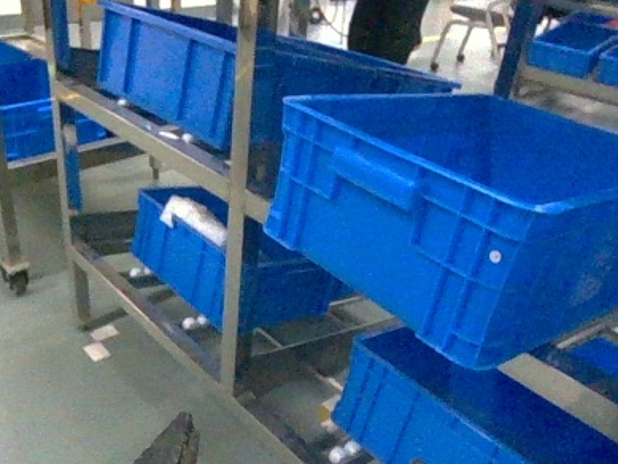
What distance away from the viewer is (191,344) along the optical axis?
123.5cm

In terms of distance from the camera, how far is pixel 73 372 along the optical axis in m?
1.49

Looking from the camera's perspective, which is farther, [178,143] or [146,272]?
[146,272]

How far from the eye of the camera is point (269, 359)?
1181 mm

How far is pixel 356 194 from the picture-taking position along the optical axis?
25.76 inches

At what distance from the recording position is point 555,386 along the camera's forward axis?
64.6cm

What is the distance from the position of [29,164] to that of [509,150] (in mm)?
1218

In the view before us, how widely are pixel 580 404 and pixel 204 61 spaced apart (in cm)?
74.9

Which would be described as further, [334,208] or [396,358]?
[396,358]

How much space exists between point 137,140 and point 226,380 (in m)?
0.46

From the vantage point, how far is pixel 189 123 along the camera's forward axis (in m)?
1.09

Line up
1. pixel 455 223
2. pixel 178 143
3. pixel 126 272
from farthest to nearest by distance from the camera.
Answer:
1. pixel 126 272
2. pixel 178 143
3. pixel 455 223

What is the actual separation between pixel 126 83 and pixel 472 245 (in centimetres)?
87.4

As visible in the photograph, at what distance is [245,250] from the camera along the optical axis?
982 mm

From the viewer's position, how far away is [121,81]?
4.065 feet

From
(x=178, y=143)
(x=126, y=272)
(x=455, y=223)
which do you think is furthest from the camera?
(x=126, y=272)

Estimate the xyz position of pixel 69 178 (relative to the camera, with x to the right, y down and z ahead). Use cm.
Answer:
(-55.6, -12.3, 143.8)

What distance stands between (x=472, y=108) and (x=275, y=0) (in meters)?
0.33

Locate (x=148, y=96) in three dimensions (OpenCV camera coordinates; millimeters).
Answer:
(-299, -251, 1173)

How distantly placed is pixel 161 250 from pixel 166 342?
0.792 ft

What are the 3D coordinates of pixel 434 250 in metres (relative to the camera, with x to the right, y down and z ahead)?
(0.113, 0.018, 0.597)

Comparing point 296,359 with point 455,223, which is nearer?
point 455,223

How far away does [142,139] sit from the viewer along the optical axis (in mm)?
1110
